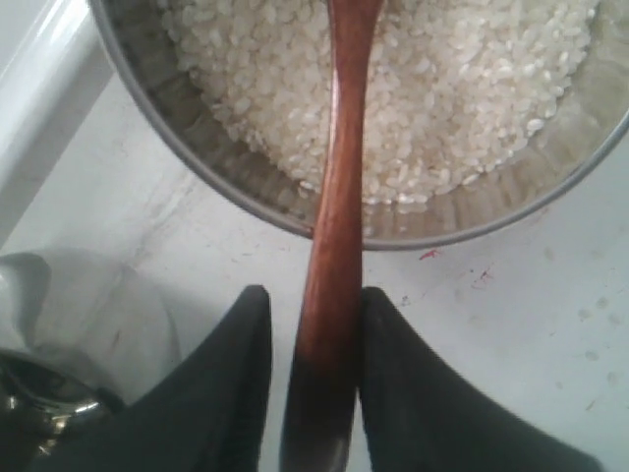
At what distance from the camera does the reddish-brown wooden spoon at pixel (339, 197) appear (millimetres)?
104 millimetres.
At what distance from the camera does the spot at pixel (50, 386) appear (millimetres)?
157 millimetres.
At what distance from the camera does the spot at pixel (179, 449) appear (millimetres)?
60 millimetres.
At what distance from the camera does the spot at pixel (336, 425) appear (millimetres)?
101 millimetres.
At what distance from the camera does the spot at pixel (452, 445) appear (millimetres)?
61 millimetres.
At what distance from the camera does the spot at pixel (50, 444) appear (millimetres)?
151 millimetres.
